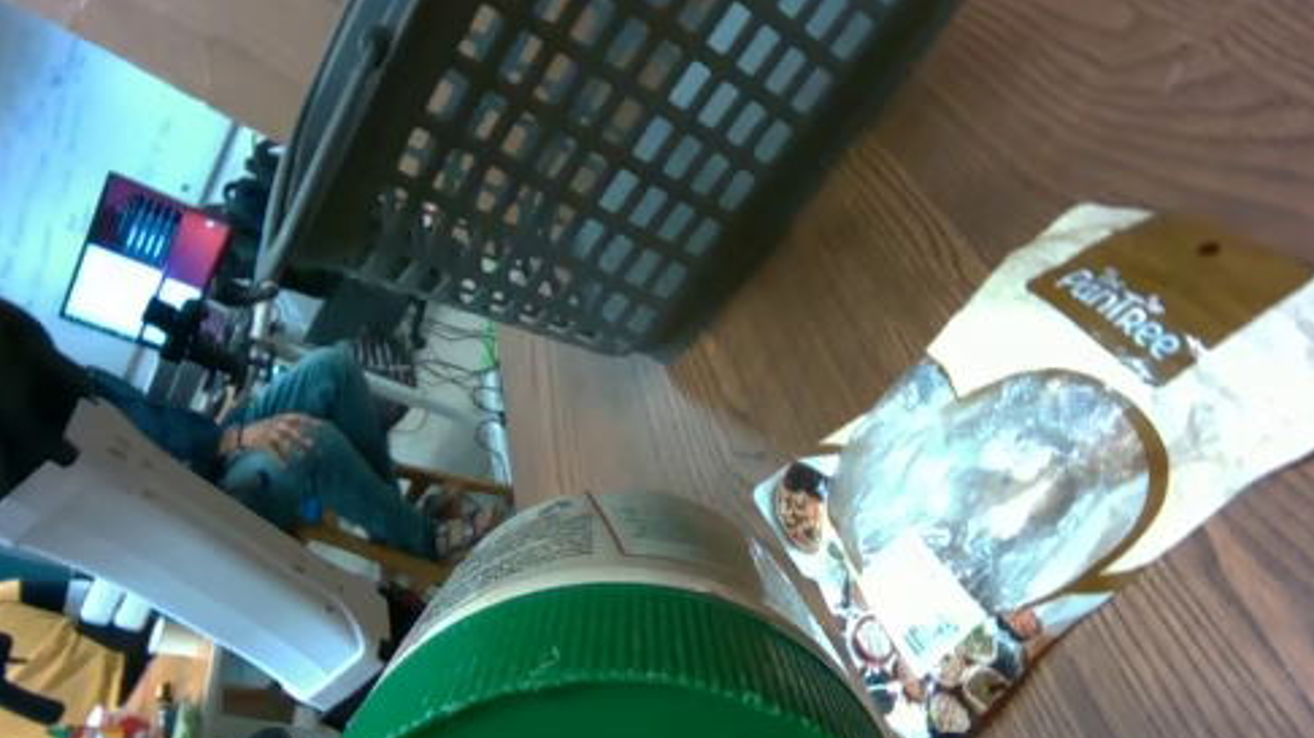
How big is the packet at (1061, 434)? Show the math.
Physical size ≈ 21.9 cm
Edges: (833, 614), (1288, 257)
Apparent size = √((1288 − 833)² + (614 − 257)²) = 578 px
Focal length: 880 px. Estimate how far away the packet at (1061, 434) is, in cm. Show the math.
Distance = focal length × physical size ÷ apparent size = 880 × 21.9 ÷ 578 = 33.3 cm
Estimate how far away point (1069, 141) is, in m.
0.419
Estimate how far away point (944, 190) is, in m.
0.478
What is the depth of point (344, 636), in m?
0.469
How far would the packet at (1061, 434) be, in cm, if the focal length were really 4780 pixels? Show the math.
Distance = focal length × physical size ÷ apparent size = 4780 × 21.9 ÷ 578 = 181.1 cm
